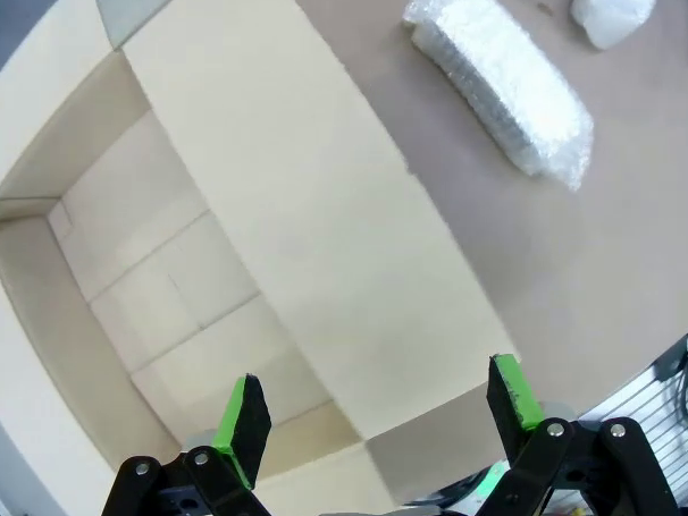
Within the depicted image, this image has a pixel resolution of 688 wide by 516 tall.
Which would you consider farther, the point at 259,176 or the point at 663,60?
the point at 663,60

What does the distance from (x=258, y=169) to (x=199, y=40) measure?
102mm

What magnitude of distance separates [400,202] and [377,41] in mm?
182

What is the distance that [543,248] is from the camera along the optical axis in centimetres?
33.6

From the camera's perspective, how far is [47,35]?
261mm

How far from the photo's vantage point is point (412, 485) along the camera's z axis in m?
0.40

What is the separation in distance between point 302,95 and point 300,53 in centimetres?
2.8

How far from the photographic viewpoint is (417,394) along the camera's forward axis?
25.7 centimetres

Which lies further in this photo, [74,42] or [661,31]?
[661,31]

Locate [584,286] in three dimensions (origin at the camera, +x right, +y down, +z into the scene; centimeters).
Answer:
(22.2, 2.6, 33.5)

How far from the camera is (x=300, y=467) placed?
0.954ft

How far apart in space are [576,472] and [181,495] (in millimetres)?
101

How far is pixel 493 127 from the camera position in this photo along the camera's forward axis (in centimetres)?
30.3

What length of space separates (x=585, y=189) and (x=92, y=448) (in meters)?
0.53

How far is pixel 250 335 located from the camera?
0.38m

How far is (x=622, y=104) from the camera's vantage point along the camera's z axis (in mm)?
301

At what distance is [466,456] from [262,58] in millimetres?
405

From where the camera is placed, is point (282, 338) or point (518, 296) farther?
point (282, 338)

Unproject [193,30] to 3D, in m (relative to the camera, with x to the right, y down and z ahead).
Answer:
(-0.103, -0.156, 0.238)

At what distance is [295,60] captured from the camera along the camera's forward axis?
23.2 cm

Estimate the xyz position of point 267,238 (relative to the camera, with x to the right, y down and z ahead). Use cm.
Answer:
(-4.8, -1.2, 25.5)
